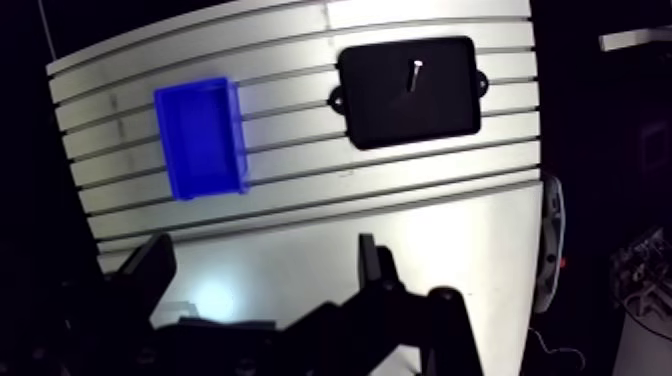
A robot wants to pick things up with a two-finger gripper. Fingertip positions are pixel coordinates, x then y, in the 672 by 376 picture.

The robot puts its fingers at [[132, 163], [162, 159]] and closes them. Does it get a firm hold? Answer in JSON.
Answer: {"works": false, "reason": "misses"}

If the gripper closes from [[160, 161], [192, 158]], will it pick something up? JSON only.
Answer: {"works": true}

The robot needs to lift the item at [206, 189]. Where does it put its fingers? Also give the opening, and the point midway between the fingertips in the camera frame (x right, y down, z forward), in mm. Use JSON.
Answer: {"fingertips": [[159, 157], [191, 152]], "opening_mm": 51, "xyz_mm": [-221, -61, 507]}

